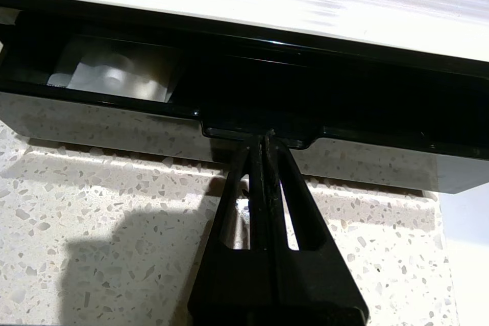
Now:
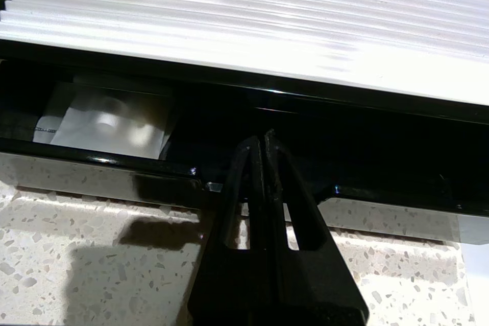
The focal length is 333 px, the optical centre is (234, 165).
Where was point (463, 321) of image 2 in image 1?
[438, 262]
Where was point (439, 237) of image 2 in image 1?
[419, 187]
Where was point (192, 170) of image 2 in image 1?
[195, 113]
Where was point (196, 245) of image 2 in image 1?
[197, 194]
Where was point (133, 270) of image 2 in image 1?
[139, 216]
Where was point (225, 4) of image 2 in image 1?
out of view
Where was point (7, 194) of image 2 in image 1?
[20, 149]
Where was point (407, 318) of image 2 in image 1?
[389, 260]
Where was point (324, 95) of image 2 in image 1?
[313, 46]
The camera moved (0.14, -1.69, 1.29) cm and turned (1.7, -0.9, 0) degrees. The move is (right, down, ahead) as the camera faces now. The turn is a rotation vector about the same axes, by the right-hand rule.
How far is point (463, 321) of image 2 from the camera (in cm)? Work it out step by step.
Match in image 1: (438, 262)
Lens distortion: small
Without the rotation = (438, 262) rotated by (-1.7, 0.9, 0) degrees = (447, 274)
Shift in y = 274 - 321 = -47 px
Pixels from centre = 274 - 165 = 109 px
Depth = (focal length * move down - pixels from centre * move ahead) / shift = (333 * (-1.69) - 109 * 1.29) / (-47) = (-562.77 - 140.61) / (-47) = -703.38 / (-47) = 15.0 cm
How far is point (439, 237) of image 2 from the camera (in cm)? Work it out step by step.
Match in image 1: (419, 187)
Lens distortion: small
Without the rotation = (419, 187) rotated by (-1.7, 0.9, 0) degrees = (426, 197)
Shift in y = 197 - 237 = -40 px
Pixels from centre = 197 - 165 = 32 px
Depth = (focal length * move down - pixels from centre * move ahead) / shift = (333 * (-1.69) - 32 * 1.29) / (-40) = (-562.77 - 41.28) / (-40) = -604.05 / (-40) = 15.1 cm
